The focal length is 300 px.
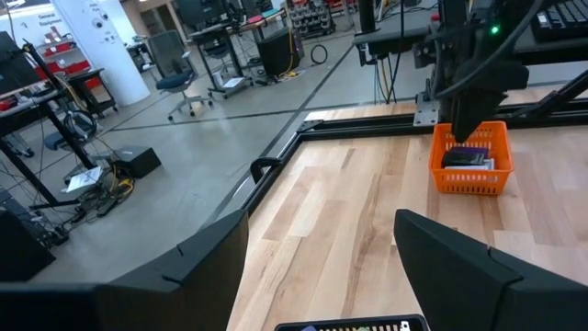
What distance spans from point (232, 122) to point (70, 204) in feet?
6.298

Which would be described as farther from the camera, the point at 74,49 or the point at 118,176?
the point at 74,49

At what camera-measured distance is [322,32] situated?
19.794 feet

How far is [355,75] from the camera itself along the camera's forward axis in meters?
4.018

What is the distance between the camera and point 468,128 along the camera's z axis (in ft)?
1.219

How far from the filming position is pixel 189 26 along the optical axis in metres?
4.141

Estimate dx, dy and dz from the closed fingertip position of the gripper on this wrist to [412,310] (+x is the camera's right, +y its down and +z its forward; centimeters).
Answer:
(12.7, 14.7, 23.8)

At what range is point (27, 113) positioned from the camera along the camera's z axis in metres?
2.683

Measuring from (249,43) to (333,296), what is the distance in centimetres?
570.9

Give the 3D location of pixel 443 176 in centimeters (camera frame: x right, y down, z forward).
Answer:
(23.2, 1.3, 46.8)

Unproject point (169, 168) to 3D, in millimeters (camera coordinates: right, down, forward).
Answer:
(-1358, 1, 3171)

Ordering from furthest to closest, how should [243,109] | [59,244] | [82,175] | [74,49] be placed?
[74,49] → [243,109] → [82,175] → [59,244]

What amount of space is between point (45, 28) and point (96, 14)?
0.822m

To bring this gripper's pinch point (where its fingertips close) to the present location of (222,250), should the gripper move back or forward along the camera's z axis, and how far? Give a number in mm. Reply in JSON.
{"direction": "back", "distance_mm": 32}

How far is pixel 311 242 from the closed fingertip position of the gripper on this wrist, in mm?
388

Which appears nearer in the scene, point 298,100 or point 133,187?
point 133,187

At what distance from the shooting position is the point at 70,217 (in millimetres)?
2837

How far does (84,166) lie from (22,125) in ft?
2.833

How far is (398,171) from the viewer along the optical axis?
0.577 meters

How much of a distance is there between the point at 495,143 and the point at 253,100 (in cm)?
405.4

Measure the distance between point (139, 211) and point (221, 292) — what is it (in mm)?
2908

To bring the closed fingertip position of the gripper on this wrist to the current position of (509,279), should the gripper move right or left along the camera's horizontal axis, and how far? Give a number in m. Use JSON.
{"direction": "right", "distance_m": 0.033}

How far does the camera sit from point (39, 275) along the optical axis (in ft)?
7.265

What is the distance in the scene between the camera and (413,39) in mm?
929

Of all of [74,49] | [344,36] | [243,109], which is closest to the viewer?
[243,109]

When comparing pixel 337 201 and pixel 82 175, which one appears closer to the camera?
pixel 337 201

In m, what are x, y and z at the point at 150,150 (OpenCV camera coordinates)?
(-1.615, -0.202, 3.268)
